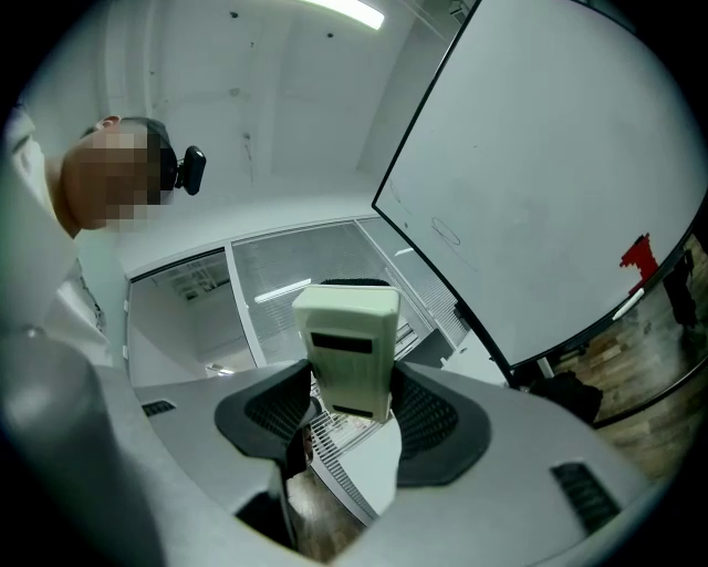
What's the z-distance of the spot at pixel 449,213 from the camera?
Approx. 0.503 meters.
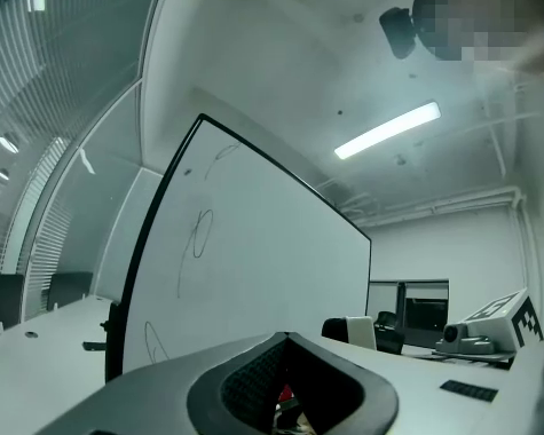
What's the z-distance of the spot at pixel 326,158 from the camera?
Approx. 2.972 meters.
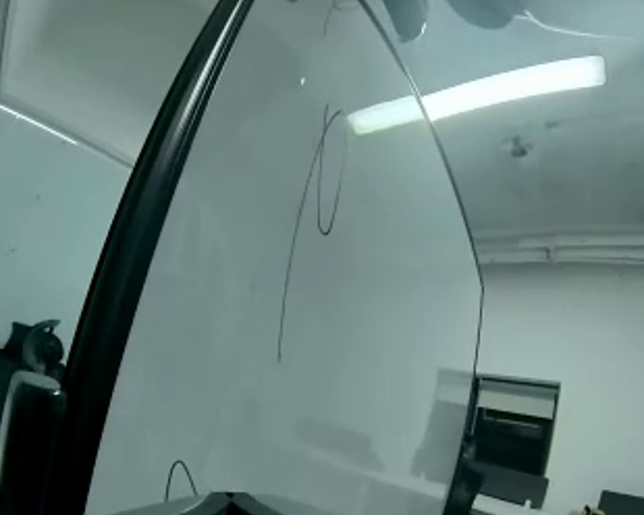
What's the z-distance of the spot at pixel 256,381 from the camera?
Approx. 0.174 meters.
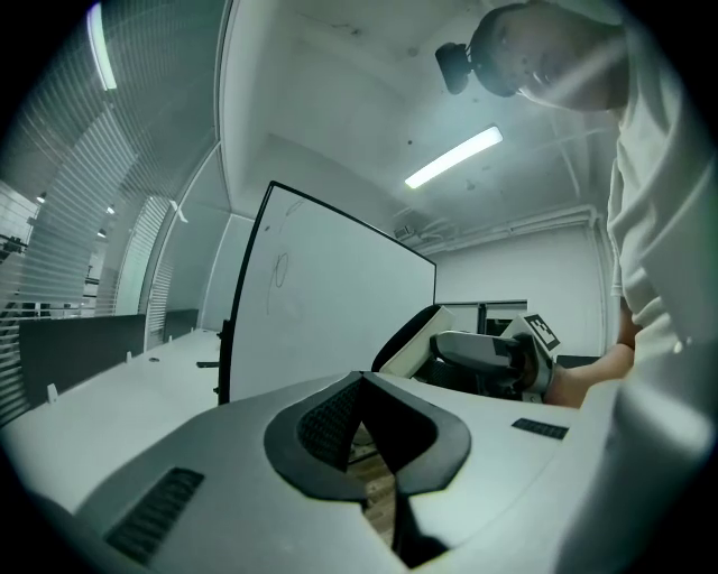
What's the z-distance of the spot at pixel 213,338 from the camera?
Approx. 1.447 meters.
